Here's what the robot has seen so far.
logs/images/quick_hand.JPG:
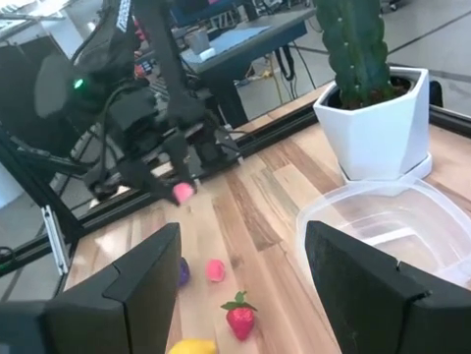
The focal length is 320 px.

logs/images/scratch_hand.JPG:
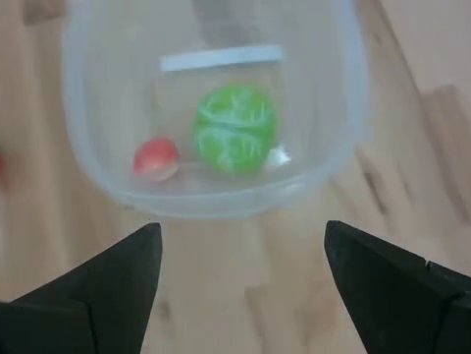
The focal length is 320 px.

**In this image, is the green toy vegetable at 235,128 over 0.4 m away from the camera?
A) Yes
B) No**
B)

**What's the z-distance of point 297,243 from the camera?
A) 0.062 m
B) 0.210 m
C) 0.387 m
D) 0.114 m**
B)

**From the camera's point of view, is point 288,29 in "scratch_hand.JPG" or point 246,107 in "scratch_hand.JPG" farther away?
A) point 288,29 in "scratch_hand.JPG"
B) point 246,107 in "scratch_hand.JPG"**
A)

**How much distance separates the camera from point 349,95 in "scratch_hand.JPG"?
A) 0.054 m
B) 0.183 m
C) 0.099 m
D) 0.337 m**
B)

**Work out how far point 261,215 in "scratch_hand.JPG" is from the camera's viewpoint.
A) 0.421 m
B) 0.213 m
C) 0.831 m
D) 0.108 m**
B)

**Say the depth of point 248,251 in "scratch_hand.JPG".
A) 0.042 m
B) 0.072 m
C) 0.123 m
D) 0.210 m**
D)

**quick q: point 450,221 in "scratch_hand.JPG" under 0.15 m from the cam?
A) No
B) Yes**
A)

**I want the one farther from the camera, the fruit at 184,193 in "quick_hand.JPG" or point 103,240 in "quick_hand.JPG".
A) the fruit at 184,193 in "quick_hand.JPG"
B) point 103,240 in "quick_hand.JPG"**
B)

